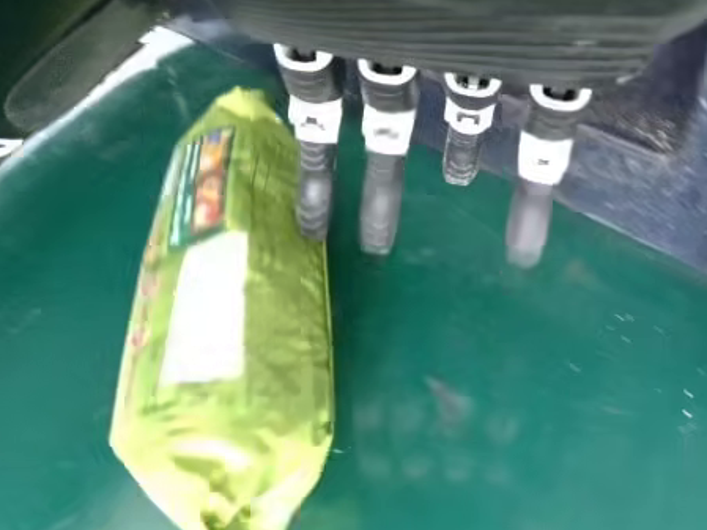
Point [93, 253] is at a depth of 23.0cm.
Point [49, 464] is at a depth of 17.0cm.
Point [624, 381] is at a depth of 17.7cm.
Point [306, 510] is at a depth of 16.1cm.
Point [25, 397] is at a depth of 18.6cm.
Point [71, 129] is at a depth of 28.7cm.
